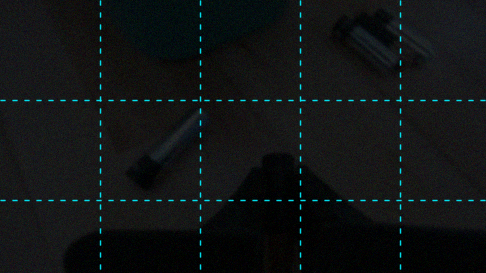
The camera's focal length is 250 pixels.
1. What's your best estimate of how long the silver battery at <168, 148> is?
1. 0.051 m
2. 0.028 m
1
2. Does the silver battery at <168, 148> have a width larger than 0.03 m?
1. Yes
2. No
2
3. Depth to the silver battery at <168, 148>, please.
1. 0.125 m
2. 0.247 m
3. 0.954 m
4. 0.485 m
1
